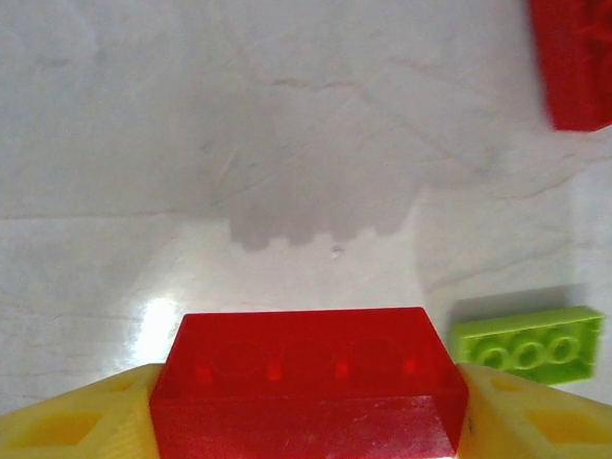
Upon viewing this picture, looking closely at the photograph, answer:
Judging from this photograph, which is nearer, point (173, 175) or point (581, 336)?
point (173, 175)

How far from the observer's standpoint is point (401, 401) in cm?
7.8

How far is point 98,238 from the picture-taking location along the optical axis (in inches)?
5.54

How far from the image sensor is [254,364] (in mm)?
84

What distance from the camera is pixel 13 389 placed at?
15.0 centimetres

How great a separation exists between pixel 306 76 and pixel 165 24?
0.047 metres

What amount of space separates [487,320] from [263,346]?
0.119 meters

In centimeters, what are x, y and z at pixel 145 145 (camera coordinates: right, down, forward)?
(-5.3, -2.8, 13.5)

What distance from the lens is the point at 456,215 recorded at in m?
0.160

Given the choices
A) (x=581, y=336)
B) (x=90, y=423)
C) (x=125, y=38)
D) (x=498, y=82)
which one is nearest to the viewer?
(x=90, y=423)

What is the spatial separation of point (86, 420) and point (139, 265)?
0.274 ft

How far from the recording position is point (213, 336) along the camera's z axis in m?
0.092

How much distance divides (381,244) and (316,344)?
0.250 feet

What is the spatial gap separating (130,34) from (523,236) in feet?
0.533

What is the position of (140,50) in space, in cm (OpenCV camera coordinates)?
(-5.2, -5.6, 12.8)

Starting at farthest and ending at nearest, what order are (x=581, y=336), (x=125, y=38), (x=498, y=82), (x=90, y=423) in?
1. (x=581, y=336)
2. (x=498, y=82)
3. (x=125, y=38)
4. (x=90, y=423)

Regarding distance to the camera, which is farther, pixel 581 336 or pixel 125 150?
pixel 581 336

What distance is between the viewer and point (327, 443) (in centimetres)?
8.1

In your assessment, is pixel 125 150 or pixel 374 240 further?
pixel 374 240

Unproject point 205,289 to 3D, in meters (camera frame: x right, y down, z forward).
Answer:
(-0.037, 0.022, 0.152)

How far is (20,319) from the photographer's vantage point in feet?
0.472

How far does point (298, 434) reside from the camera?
7.9 cm
